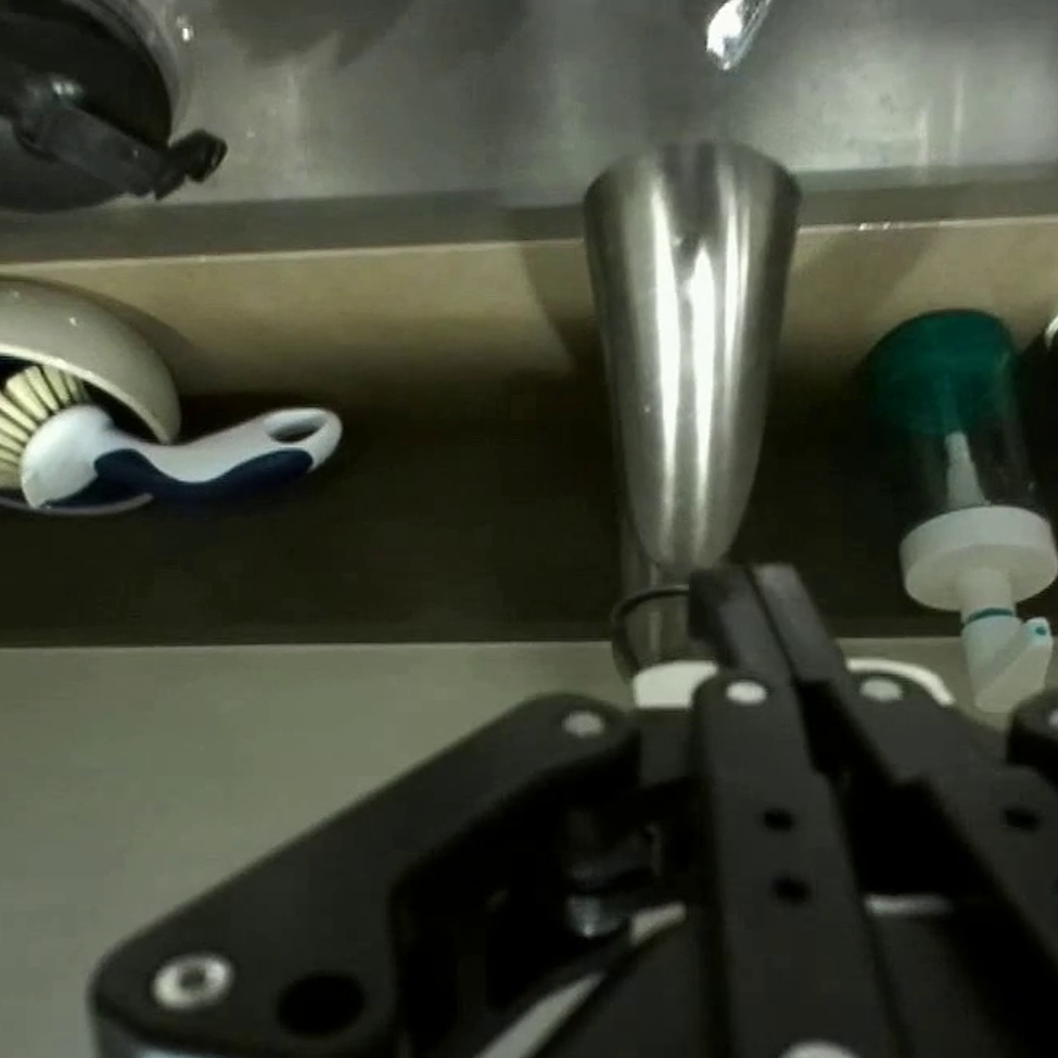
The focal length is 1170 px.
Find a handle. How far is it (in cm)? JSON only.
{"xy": [263, 452], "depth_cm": 52.4}
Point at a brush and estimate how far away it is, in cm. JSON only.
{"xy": [51, 444], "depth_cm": 51.0}
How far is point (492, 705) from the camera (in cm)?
55.4
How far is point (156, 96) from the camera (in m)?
0.411
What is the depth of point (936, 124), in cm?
47.7
